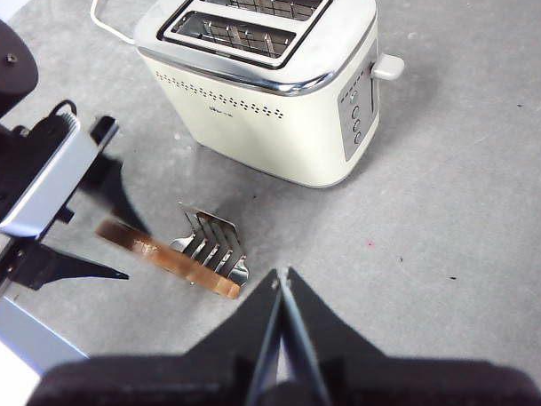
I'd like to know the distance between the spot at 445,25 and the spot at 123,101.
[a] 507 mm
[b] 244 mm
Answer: a
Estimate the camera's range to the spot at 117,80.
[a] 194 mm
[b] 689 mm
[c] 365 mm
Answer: b
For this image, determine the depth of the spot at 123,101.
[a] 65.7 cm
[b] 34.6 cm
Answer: a
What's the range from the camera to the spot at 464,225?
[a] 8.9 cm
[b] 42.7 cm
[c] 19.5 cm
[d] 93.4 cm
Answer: b
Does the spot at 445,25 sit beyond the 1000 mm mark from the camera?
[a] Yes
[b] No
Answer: b
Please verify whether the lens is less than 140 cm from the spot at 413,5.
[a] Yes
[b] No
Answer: a
